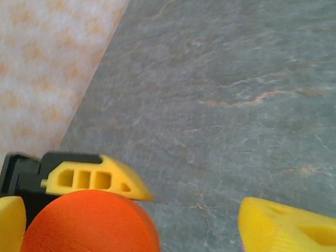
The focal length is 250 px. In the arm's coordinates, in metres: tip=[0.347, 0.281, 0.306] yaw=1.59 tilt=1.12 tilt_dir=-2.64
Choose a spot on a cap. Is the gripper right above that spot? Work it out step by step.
Cap: pixel (87, 232)
Spot straight below the gripper: (132, 209)
Error right in the picture ≈ -0.010 m
Error up in the picture ≈ -0.008 m
Picture right, in the arm's axes = (cos(yaw), sin(yaw)) = (cos(1.59), sin(1.59)) = (-0.019, 1.000)
Picture up, in the arm's axes = (-sin(yaw), cos(yaw)) = (-1.000, -0.019)
Move = error right × picture right + error up × picture up = -0.010 × (-0.019, 1.000) + (-0.008) × (-1.000, -0.019) = (0.008, -0.010) m
Goal = tip + move = (0.347, 0.281) + (0.008, -0.010) = (0.355, 0.271) m
Length of the move = √(0.008² + (-0.010)²) = 0.013 m
Lined up (within 0.02 m)? 0.013 < 0.02, so yes
